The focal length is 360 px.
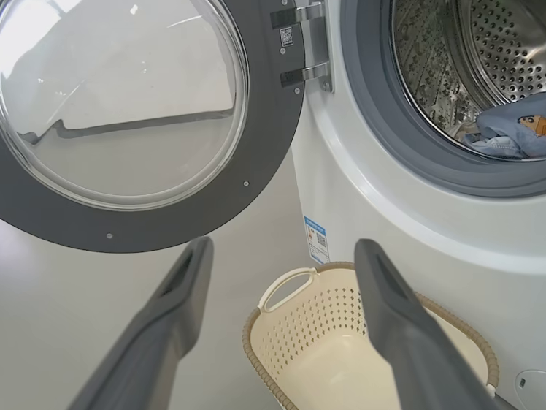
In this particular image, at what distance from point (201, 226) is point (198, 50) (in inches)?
9.39

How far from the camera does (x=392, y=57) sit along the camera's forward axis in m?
0.459

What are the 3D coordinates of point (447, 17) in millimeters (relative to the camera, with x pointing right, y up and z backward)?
(283, 303, -555)

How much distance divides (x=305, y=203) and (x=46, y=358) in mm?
556

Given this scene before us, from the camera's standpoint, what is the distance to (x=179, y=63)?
386 mm

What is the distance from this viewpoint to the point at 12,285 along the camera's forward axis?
860 mm

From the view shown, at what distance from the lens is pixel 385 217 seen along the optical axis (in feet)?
1.591

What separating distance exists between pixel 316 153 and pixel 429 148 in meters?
0.175

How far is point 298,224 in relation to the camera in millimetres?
890

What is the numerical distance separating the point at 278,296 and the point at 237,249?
0.670 ft

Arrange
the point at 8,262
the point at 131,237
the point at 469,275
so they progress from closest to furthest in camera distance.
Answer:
the point at 469,275 < the point at 131,237 < the point at 8,262

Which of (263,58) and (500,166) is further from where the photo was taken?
(263,58)

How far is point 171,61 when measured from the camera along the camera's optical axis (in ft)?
1.252

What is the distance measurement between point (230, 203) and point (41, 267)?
2.227 feet

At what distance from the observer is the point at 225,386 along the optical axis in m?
0.562

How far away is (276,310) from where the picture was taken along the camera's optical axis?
523 millimetres

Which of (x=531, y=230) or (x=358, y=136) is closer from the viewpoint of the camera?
(x=531, y=230)

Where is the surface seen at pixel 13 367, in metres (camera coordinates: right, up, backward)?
(-0.475, -0.299, -0.646)

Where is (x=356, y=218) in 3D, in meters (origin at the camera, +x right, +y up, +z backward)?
(0.128, -0.021, -0.545)

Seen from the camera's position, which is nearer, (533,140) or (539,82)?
(533,140)

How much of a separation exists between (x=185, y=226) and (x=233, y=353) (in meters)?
0.252

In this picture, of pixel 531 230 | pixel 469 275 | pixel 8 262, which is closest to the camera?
pixel 531 230

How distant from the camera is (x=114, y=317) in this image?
0.718 metres
